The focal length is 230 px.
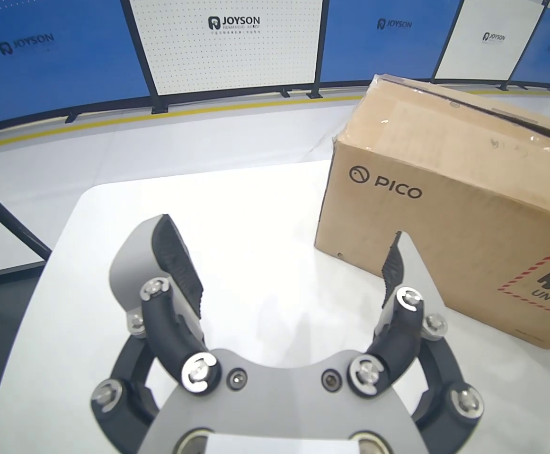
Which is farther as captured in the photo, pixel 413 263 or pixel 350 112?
pixel 350 112

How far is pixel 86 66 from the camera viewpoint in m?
1.592

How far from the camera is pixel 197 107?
2007 millimetres

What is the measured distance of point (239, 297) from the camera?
0.272 m

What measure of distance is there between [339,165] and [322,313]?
16.5 cm

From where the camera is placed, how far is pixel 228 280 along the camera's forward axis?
11.26 inches

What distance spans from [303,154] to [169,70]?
133.5 cm

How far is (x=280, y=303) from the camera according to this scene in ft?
0.877

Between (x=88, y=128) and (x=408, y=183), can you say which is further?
(x=88, y=128)

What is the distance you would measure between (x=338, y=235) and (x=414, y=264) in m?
0.171

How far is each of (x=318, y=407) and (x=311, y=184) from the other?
1.247 ft

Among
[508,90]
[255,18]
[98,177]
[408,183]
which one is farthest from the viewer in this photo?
[508,90]

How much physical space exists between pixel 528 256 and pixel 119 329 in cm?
40.3

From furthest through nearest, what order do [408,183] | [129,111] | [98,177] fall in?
[129,111], [98,177], [408,183]

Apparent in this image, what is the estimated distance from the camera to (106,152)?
5.056 feet

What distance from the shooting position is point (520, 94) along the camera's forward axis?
2673mm

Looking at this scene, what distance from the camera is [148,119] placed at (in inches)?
73.34

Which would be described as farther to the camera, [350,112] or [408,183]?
[350,112]

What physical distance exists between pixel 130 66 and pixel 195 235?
2.100 metres

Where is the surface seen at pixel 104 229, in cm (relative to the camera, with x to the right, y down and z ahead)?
(-25.6, 0.4, 33.8)

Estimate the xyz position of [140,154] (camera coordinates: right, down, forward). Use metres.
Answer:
(-0.915, -0.495, 1.528)

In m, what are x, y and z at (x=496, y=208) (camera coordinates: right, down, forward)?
(0.167, -0.014, 0.156)

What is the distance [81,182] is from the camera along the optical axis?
1.336 metres
